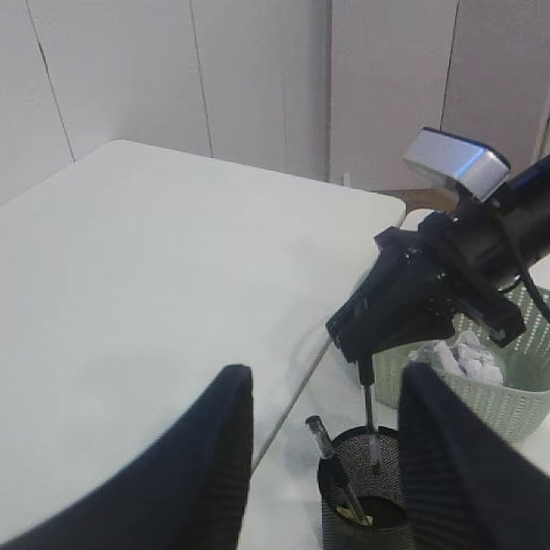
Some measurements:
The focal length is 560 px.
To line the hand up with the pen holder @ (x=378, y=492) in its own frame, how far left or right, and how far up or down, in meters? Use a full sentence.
The in-plane displacement from the gripper axis to the pen holder @ (x=378, y=492) amounts to 0.047m right and 0.282m down.
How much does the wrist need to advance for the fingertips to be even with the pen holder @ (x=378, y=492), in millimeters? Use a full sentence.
The approach-axis offset between the TCP and the pen holder @ (x=378, y=492) is 272mm.
